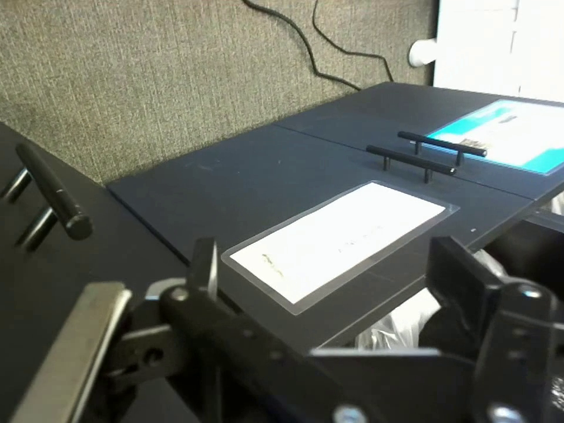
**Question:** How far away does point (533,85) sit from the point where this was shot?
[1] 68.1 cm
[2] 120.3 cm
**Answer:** [2] 120.3 cm

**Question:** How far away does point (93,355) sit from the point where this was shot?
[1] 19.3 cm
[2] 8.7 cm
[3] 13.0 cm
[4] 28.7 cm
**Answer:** [2] 8.7 cm

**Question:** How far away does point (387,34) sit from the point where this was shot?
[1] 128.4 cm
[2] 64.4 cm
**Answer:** [1] 128.4 cm

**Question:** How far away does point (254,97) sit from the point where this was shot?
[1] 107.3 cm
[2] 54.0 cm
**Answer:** [1] 107.3 cm

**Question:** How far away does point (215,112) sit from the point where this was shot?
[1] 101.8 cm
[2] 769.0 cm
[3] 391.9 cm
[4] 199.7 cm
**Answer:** [1] 101.8 cm

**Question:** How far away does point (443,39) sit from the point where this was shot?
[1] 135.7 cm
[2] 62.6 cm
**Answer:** [1] 135.7 cm

